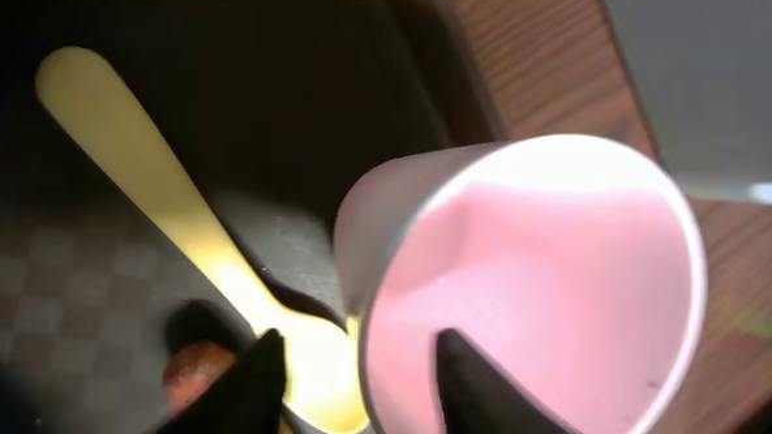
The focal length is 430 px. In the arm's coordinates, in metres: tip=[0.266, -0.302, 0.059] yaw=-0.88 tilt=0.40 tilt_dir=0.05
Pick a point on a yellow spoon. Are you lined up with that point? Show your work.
Yellow spoon: pixel (86, 97)
Spot straight below the gripper: (313, 268)
Offset right in the picture ≈ -0.070 m
Offset up in the picture ≈ 0.059 m
Picture right, in the arm's axes = (cos(yaw), sin(yaw)) = (cos(-0.88), sin(-0.88)) = (0.637, -0.771)
Picture up, in the arm's axes = (-sin(yaw), cos(yaw)) = (0.771, 0.637)
Move = offset right × picture right + offset up × picture up = -0.070 × (0.637, -0.771) + 0.059 × (0.771, 0.637) = (0.001, 0.092) m
Target = tip + move = (0.266, -0.302) + (0.001, 0.092) = (0.267, -0.210) m
Distance to move = √(0.001² + 0.092²) = 0.092 m
Lined up (within 0.02 m)? 0.092 ≥ 0.02, so no
